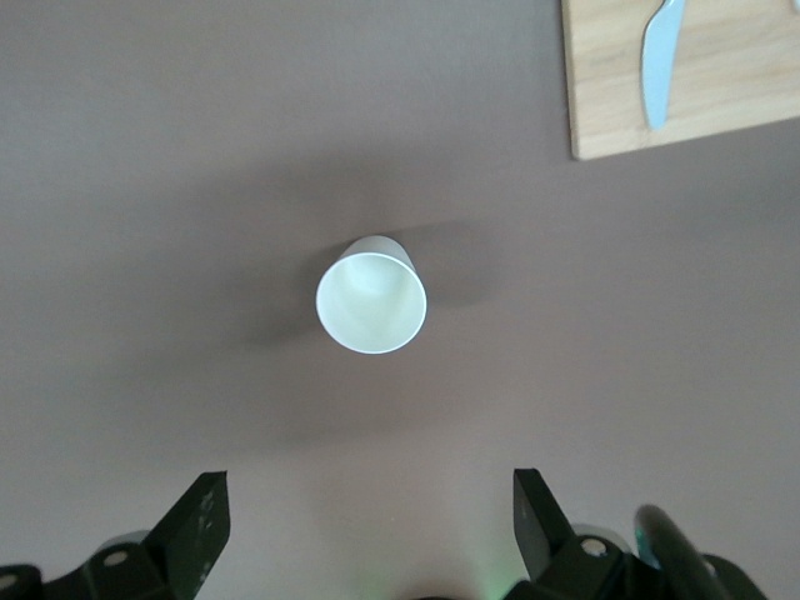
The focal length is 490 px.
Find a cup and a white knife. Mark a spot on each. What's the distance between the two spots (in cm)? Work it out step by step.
Cup: pixel (370, 293), depth ≈ 41.4 cm
White knife: pixel (663, 30), depth ≈ 32.9 cm
Offset in the image plane ≈ 27.3 cm
Depth offset = 41.4 - 32.9 = 8.5 cm
Straight-line distance = sqrt(offset in the image plane^2 + depth offset^2) = sqrt(27.3^2 + 8.5^2) = 28.6 cm
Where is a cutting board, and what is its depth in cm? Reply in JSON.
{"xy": [738, 59], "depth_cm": 33.8}
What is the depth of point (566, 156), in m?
0.373
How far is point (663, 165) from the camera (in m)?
0.376
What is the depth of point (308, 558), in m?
0.543
